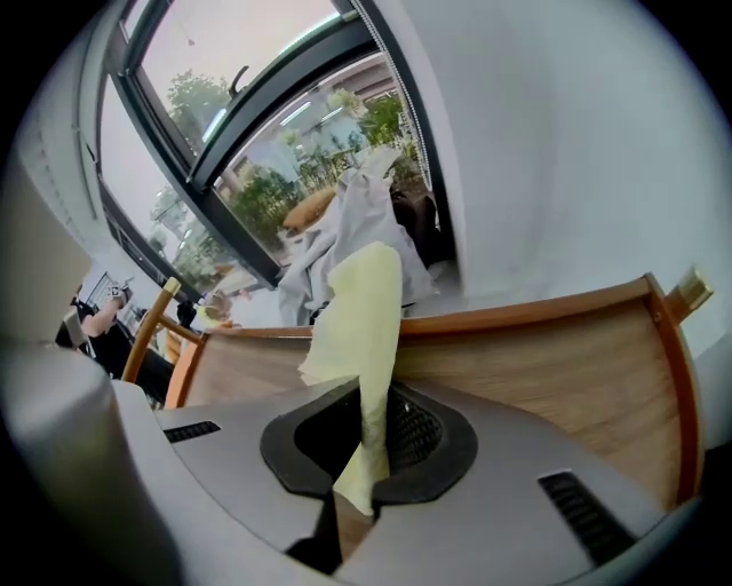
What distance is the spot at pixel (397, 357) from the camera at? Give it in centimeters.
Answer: 11.3cm
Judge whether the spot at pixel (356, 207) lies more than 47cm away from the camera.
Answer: No
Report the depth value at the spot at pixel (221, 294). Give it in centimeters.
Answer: 101.1cm
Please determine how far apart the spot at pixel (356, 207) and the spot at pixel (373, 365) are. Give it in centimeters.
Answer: 27.3cm
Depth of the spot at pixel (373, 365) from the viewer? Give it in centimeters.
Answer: 8.3cm
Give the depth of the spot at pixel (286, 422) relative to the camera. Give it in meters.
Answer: 0.051m
